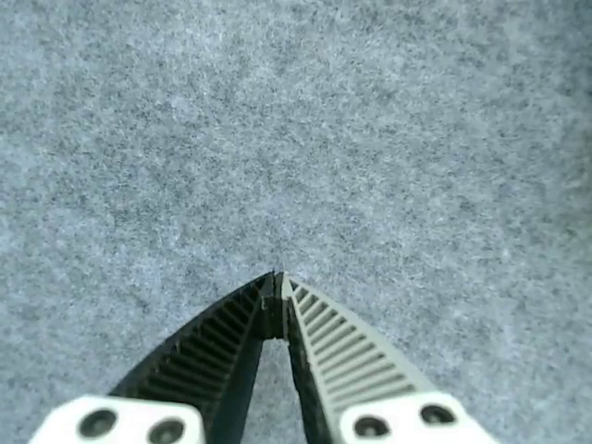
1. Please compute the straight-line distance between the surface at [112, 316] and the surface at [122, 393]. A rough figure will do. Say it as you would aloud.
Fifty-three millimetres
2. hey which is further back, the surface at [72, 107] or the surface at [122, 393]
The surface at [72, 107]
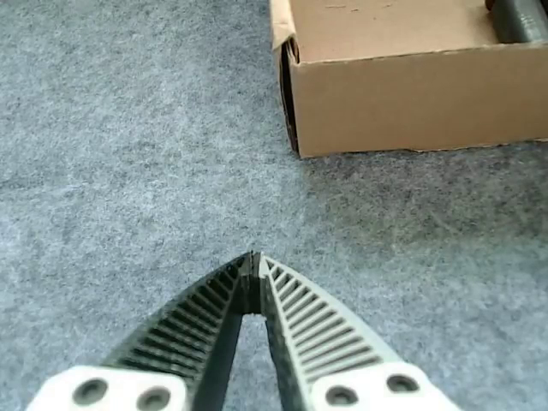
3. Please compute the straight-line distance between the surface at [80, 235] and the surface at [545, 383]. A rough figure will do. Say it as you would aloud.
One hundred seventy-two millimetres
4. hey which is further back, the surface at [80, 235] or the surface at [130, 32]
The surface at [130, 32]
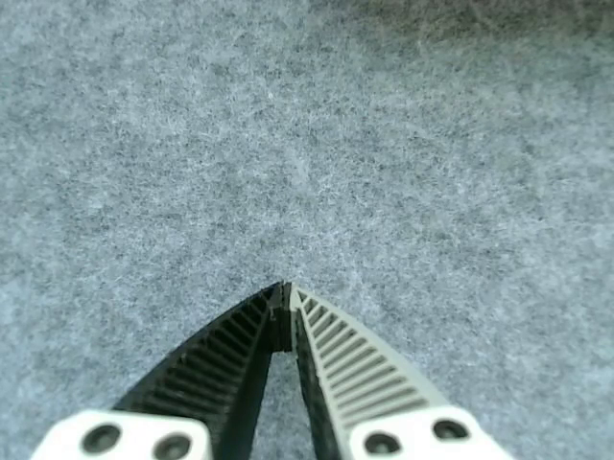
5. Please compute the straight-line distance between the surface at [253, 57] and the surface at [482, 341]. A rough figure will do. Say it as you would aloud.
One hundred four millimetres
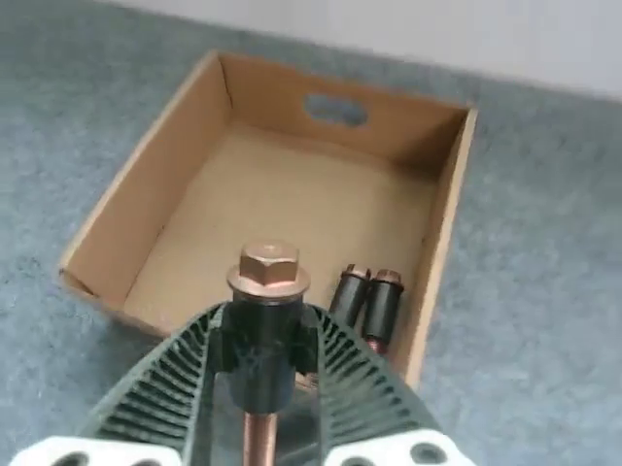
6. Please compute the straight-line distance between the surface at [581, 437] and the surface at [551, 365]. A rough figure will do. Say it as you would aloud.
Thirty-nine millimetres
